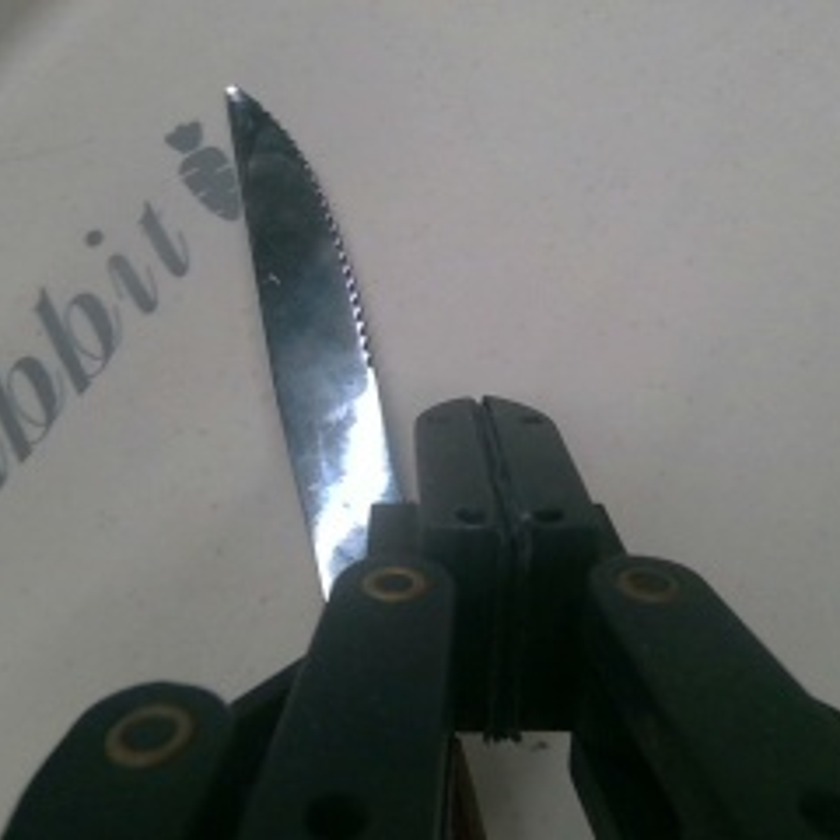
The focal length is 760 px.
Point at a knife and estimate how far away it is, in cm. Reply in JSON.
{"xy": [323, 376], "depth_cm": 11.8}
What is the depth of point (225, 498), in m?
0.115
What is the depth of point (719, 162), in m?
0.125
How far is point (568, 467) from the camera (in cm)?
8.4
